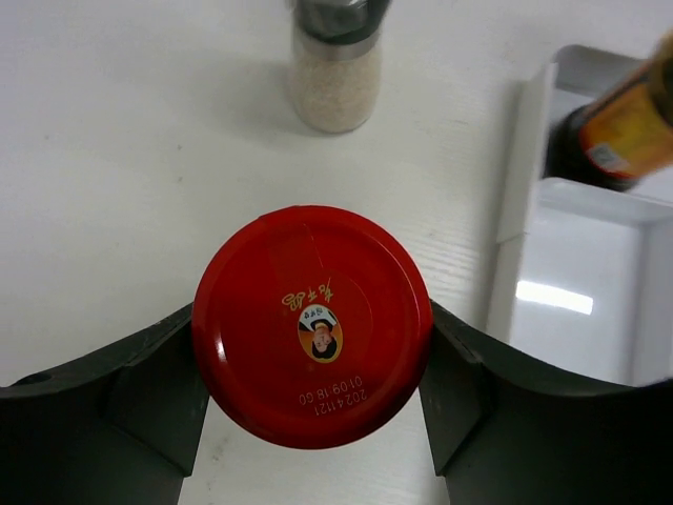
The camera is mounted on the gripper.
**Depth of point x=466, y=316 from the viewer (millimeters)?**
280 millimeters

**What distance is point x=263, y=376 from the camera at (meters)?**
0.109 meters

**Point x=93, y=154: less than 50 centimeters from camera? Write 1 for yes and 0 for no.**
1

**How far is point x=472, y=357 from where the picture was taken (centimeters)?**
8.8 centimeters

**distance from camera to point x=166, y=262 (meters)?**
0.284 meters

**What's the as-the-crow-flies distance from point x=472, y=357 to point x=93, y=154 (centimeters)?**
30.6 centimeters

